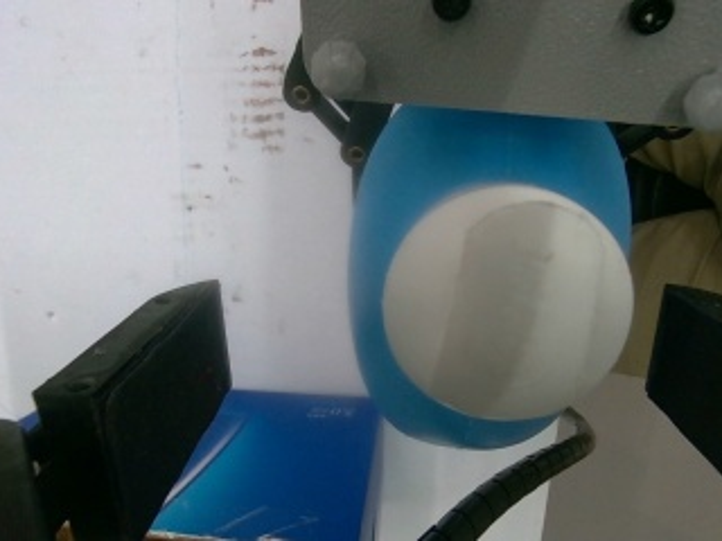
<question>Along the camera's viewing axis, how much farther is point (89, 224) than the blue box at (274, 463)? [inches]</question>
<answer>Something like 3 inches.</answer>
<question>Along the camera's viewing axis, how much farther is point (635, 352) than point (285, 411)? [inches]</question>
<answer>Something like 4 inches.</answer>
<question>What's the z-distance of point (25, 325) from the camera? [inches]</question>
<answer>16 inches from the camera.</answer>
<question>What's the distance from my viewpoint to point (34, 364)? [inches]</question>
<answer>It's roughly 16 inches from the lens.</answer>
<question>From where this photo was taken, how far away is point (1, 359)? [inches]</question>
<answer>Depth: 17 inches.</answer>
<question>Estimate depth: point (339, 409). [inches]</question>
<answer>Approximately 14 inches.</answer>
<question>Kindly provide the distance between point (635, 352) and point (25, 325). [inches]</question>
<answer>Roughly 21 inches in a straight line.</answer>
